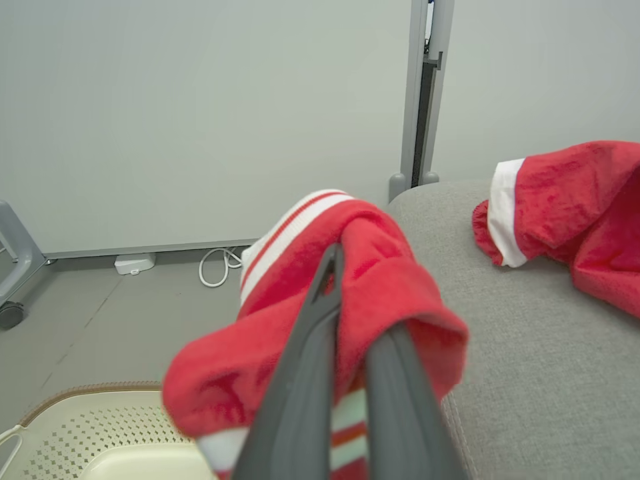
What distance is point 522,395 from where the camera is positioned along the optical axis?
0.701 feet

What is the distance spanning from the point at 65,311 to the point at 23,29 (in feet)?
1.97

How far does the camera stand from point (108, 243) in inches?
34.66

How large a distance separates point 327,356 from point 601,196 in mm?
271

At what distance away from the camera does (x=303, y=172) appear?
2.492ft

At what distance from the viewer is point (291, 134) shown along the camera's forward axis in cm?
70.6

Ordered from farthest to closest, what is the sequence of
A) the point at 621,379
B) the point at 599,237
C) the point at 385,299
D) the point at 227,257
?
the point at 227,257 > the point at 599,237 > the point at 621,379 > the point at 385,299

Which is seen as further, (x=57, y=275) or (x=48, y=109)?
(x=57, y=275)

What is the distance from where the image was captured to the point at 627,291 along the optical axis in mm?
221

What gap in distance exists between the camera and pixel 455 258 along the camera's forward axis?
1.100ft

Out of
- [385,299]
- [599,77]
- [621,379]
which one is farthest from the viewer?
[599,77]

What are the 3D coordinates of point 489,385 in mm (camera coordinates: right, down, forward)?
(124, 108, 227)

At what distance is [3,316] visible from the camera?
77.8 centimetres

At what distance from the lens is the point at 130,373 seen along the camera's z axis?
0.67 metres

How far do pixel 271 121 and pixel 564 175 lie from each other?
0.57 metres

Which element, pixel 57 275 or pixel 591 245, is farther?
pixel 57 275

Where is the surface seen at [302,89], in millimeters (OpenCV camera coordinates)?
(-35, -301, 653)

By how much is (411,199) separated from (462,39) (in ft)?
1.21

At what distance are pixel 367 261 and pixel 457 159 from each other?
75.3 cm

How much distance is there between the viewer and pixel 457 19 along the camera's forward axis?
1.856ft

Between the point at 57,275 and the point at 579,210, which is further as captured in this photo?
the point at 57,275

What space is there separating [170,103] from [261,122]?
17.8 cm

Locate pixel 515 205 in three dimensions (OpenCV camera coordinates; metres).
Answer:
(0.176, -0.031, 0.277)
